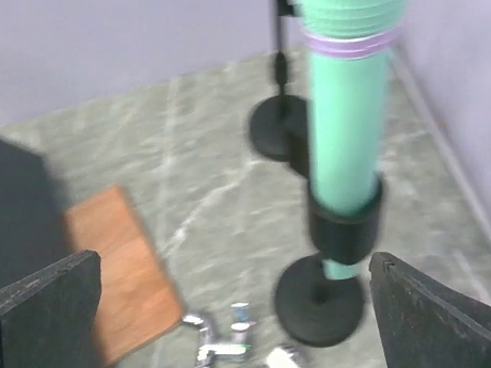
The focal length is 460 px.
What is the projected distance from the fingertips to the black clip at <344, 228> along the approach direction? Reply in plain English. Measured along the approach axis, the fingertips are short of the black clip at <344, 228> by 6.5 cm.
How far must I translate sideways so my jaws align with the black clip at <344, 228>? Reply in plain English. The TCP must translate sideways to align with the black clip at <344, 228>, by 5.5 cm right.
